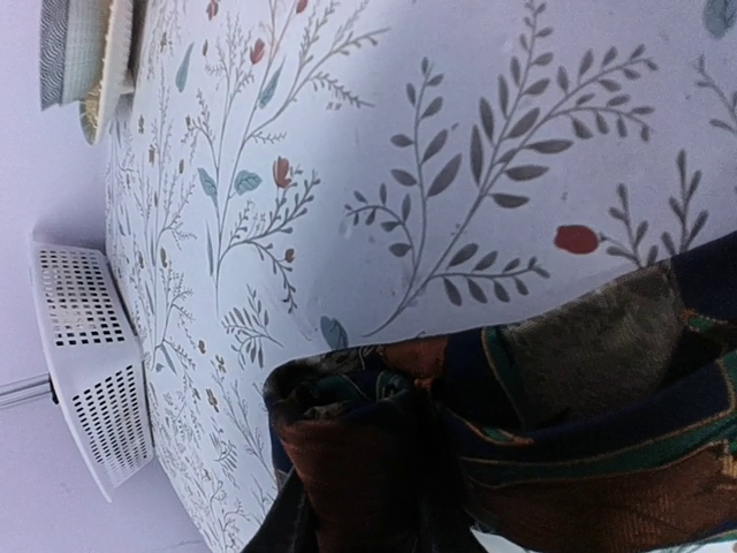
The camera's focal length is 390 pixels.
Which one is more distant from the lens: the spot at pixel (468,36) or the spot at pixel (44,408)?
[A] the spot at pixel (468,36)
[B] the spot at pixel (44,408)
B
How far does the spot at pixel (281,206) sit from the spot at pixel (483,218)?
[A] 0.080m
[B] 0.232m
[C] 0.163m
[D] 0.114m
A
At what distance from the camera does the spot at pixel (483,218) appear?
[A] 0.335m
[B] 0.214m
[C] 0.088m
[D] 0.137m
C
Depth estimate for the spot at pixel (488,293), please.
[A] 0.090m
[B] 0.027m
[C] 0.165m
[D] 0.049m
A
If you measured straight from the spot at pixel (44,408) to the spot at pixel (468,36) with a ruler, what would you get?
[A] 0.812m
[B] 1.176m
A
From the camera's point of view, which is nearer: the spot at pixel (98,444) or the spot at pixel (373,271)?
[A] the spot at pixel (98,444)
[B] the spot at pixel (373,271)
B
